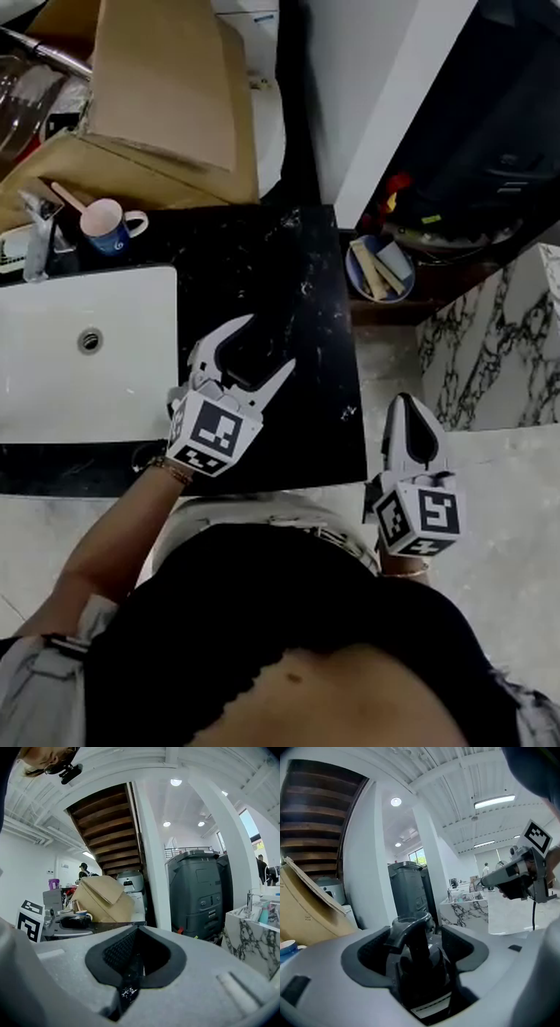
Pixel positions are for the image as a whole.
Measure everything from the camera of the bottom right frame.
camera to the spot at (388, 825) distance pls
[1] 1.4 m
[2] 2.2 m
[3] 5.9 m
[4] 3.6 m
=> 4
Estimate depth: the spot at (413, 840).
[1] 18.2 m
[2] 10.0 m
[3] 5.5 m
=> 3
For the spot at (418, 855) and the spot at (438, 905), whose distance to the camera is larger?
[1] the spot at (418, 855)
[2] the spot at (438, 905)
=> 1
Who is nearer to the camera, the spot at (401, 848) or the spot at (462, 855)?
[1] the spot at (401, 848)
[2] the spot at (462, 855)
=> 2
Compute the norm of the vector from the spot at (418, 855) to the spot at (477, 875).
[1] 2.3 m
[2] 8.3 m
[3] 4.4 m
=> 3
